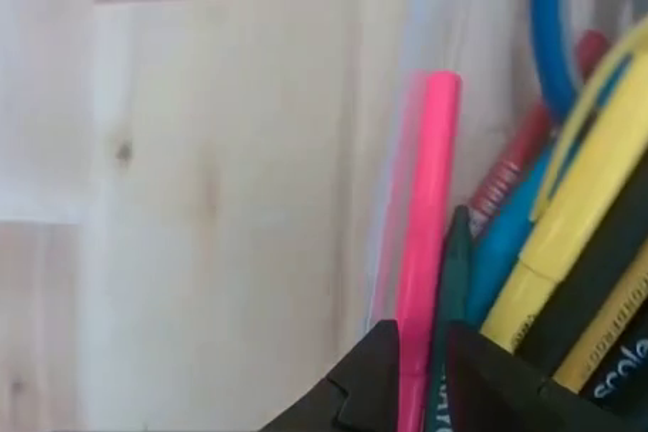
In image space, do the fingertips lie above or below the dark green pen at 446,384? Above.
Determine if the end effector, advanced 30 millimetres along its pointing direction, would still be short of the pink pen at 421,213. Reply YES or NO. NO.
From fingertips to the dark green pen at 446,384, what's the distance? Approx. 0.013 metres.
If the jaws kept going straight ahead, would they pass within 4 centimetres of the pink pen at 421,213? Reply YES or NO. YES.
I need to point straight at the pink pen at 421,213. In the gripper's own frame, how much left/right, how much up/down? Right by 0.001 metres / up by 0.025 metres.
